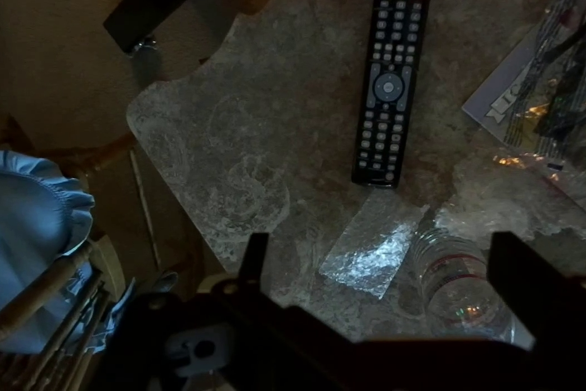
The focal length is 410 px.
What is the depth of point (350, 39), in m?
0.389
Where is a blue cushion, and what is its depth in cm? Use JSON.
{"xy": [19, 217], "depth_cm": 64.4}
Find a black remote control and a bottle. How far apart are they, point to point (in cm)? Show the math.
Black remote control: pixel (400, 8), depth ≈ 33.8 cm
Bottle: pixel (467, 312), depth ≈ 34.2 cm
Difference in the image plane ≈ 25.9 cm
Depth difference = 34.2 − 33.8 = 0.4 cm
Straight-line distance = √(difference in the image plane² + depth difference²) = √(25.9² + 0.4²) = 25.9 cm
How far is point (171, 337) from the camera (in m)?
0.098
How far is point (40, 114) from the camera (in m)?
1.079
